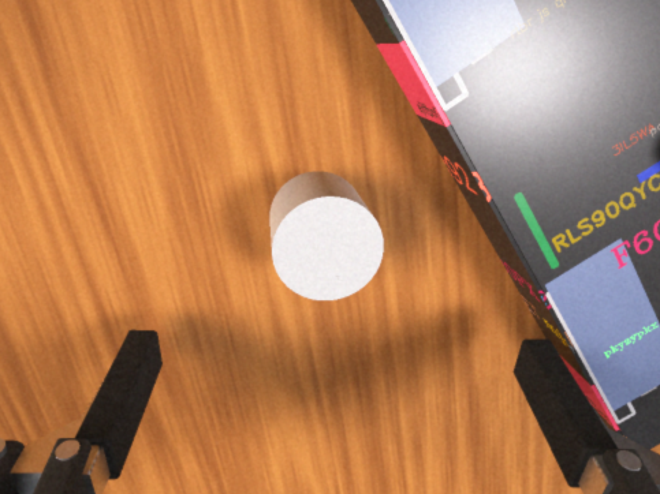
> How far off is the book at pixel (580, 123) from whoever took this picture? No need to be exact.
0.12 meters from the camera.
> How far off is the cylinder at pixel (324, 236) from whoever took this picture? No need to be exact.
0.12 meters from the camera.
> How far off is pixel (450, 143) from whoever took this picture? No need to be exact.
0.12 meters from the camera.
> How far off is pixel (436, 299) from whoever took this picture? No need to be exact.
0.16 meters from the camera.
> How far off is pixel (511, 472) from whoever took this picture? No need to be exact.
0.19 meters from the camera.
